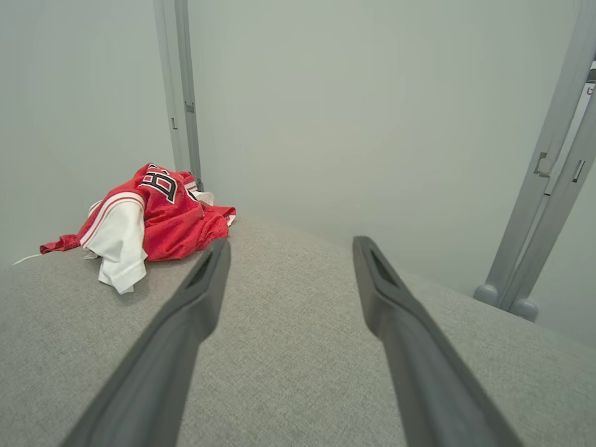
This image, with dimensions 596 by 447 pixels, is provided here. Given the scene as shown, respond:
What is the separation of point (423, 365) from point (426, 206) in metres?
0.641

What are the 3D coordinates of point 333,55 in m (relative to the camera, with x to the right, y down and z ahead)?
(0.078, -0.375, 0.680)

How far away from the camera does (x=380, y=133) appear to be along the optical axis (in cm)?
66.7

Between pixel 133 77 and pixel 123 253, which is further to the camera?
pixel 133 77

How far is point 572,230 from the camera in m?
0.516

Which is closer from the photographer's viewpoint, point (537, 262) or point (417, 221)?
point (537, 262)

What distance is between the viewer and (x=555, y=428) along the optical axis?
22.2 centimetres

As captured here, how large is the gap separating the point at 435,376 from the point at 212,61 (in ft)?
3.460

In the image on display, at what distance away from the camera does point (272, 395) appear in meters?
0.231

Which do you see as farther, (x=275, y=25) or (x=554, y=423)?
(x=275, y=25)

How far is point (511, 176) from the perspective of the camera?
1.794 feet

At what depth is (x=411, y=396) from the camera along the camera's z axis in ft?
0.212

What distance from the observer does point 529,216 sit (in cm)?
54.8

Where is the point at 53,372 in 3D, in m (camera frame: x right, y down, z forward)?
(-0.206, 0.126, 0.241)

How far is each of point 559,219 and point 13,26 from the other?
1144 millimetres

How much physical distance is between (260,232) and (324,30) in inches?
19.53

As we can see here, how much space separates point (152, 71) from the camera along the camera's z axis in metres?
0.888

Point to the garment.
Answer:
(144, 218)
